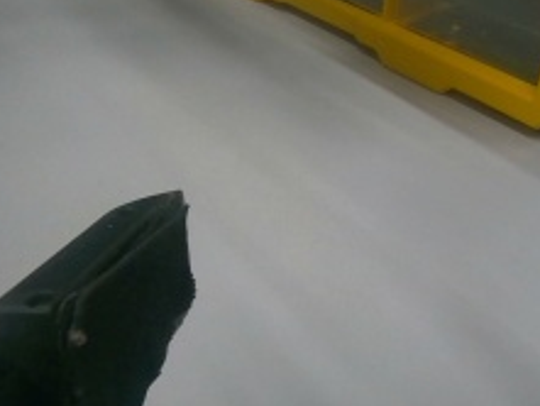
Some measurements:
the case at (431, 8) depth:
31.0 centimeters
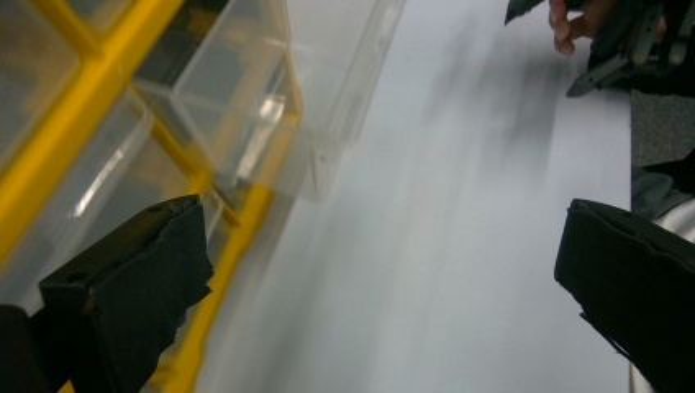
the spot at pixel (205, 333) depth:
27.8 centimeters
